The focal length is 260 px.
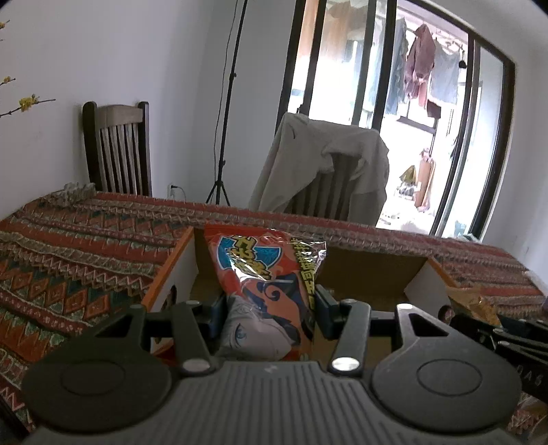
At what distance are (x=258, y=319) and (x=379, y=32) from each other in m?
2.319

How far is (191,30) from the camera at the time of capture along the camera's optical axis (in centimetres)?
111.3

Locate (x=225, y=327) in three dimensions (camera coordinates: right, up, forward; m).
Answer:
(-0.021, -0.046, 0.110)

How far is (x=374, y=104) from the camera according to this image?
1712 mm

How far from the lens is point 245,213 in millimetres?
536

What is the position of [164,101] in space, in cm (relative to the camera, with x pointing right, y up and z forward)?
(-54.6, 64.0, 109.9)

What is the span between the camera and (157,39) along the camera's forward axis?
0.811 m

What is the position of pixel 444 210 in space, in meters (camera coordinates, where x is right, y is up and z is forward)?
(1.685, 0.173, 2.094)

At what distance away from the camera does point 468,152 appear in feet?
6.142

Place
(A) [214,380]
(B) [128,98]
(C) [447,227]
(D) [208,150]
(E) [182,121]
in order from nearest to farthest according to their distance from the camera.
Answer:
(A) [214,380], (B) [128,98], (E) [182,121], (D) [208,150], (C) [447,227]

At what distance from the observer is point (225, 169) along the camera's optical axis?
1.727 metres

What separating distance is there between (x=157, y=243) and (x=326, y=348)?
0.957ft

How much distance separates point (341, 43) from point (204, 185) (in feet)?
5.511

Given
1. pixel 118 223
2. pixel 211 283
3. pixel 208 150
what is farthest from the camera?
pixel 208 150

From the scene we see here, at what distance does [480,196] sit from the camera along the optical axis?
201.6 centimetres

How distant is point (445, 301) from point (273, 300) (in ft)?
0.852

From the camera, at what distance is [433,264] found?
0.301 m

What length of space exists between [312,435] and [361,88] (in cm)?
209.9

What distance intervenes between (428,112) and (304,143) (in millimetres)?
3085

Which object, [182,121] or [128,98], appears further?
[182,121]

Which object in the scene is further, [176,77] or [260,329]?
[176,77]

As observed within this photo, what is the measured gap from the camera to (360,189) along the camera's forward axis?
1.049 metres

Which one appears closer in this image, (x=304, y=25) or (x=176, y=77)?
(x=176, y=77)
